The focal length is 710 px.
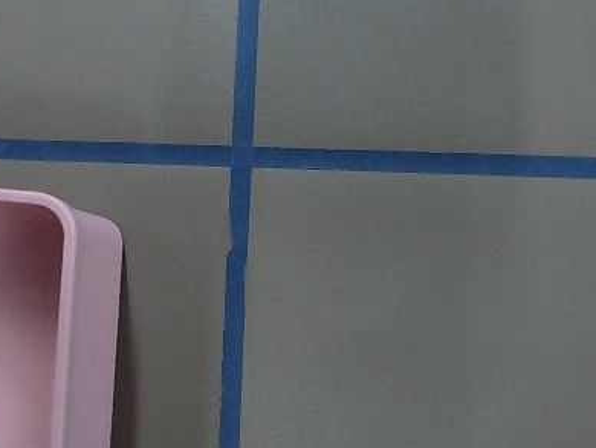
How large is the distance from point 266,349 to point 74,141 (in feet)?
0.451

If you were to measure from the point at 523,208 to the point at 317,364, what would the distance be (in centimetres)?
12.1

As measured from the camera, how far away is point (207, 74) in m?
0.337

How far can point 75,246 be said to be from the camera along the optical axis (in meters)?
0.235

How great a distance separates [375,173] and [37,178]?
0.538 feet

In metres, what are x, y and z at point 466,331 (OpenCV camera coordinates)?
(0.079, 0.050, 0.339)

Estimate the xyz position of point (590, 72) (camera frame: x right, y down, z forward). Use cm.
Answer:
(13.5, -7.0, 33.6)

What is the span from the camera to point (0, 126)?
338 millimetres

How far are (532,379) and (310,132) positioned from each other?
15.5cm

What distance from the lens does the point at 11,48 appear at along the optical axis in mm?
337

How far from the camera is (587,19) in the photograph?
33.6 centimetres

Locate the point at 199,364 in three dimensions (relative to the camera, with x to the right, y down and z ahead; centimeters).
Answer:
(-4.8, 6.8, 33.9)

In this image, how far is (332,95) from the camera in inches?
13.26

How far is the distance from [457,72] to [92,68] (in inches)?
6.89

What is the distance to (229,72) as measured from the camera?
0.337m

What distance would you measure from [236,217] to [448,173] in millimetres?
102

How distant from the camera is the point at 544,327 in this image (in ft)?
1.112

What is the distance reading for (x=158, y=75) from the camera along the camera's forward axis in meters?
0.337
